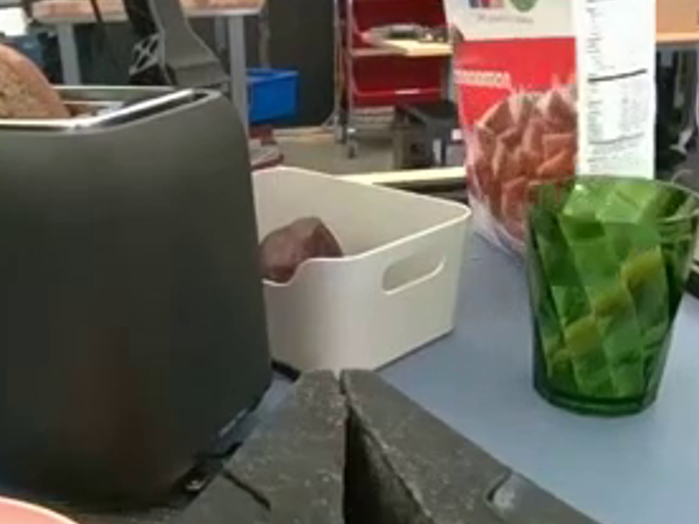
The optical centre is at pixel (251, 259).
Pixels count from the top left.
Can you work out the 3D position of the green cup relative to the camera? Please use x right, y down, z forward and give the numbers in m.
(0.173, -0.016, 0.388)
